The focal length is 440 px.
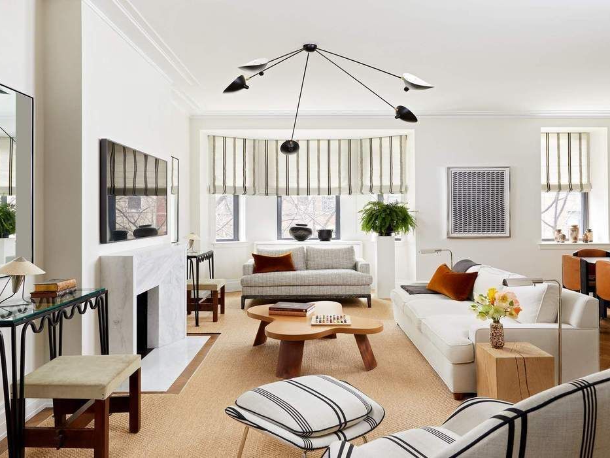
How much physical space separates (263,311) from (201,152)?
3.45 meters

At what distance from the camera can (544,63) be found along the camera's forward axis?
4.57m

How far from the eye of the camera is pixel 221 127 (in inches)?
262

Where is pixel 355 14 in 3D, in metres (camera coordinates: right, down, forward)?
(0.40, -1.68, 3.48)

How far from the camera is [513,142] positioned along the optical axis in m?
6.65

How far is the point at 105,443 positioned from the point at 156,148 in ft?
9.82

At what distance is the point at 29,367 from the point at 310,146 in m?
5.67

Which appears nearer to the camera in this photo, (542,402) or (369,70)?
(542,402)

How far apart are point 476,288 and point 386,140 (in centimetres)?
371

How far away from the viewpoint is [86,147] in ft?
9.96

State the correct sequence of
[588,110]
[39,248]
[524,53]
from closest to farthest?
[39,248] → [524,53] → [588,110]

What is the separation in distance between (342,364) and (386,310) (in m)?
2.23

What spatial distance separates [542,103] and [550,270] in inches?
97.1

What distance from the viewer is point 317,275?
6.19 metres

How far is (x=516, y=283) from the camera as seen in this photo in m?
2.44

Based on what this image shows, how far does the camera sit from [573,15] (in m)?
3.49

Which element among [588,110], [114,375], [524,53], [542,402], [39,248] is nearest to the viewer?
[542,402]

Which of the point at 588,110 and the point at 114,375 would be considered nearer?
the point at 114,375

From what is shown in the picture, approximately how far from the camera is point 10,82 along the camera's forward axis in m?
2.61

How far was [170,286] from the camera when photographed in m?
4.32

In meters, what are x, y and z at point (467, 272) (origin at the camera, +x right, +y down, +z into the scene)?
(1.67, 0.45, 4.56)

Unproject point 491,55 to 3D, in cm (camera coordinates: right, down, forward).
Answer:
(184, -171, 436)

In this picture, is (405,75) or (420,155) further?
(420,155)
